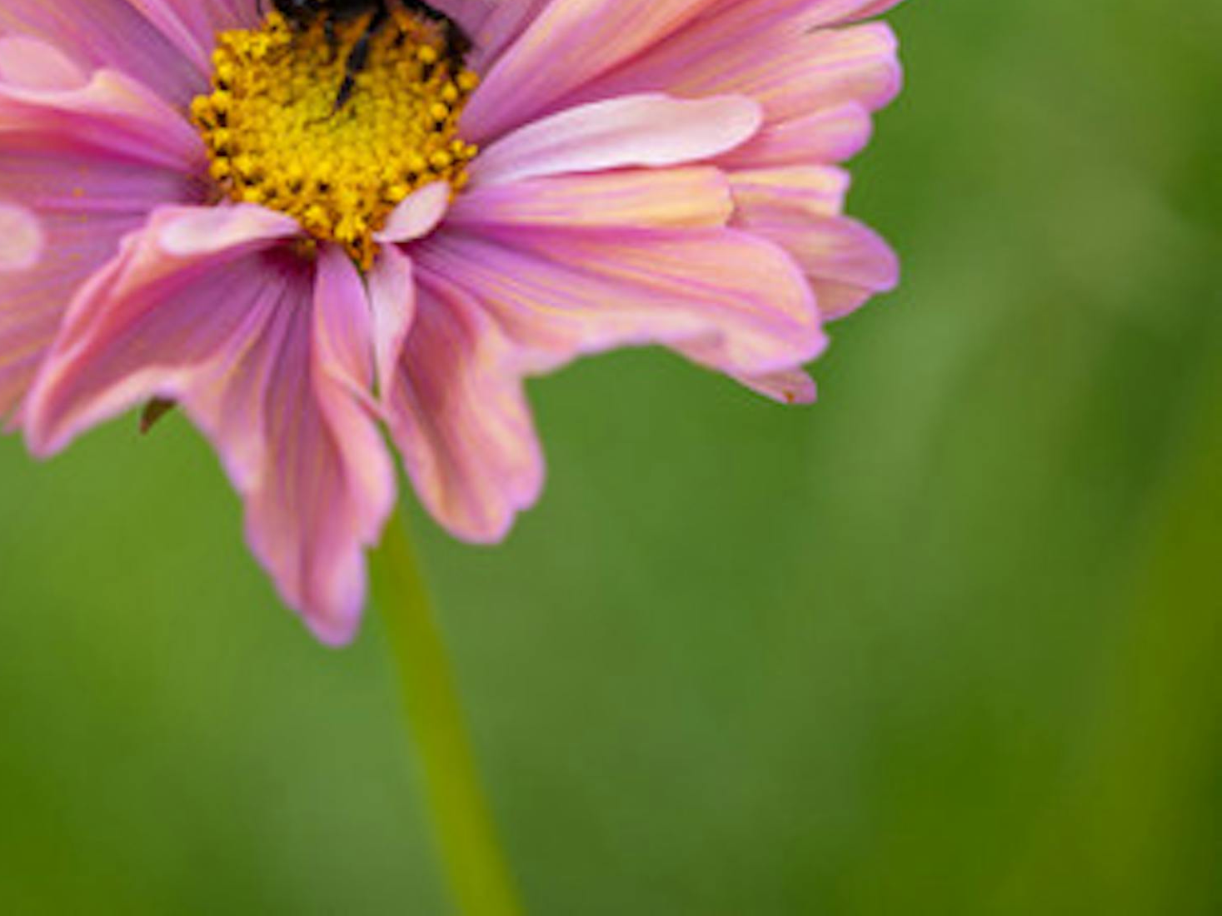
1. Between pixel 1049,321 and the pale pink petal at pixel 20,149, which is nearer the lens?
The pale pink petal at pixel 20,149
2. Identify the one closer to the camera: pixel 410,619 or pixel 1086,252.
Pixel 410,619
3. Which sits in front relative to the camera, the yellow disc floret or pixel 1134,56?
The yellow disc floret
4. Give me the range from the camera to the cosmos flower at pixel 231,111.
7.3 inches
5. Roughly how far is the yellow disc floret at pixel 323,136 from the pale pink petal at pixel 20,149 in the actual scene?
0.9 inches
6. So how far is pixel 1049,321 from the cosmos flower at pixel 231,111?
3.2 inches
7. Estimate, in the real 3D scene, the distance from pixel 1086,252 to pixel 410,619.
3.3 inches
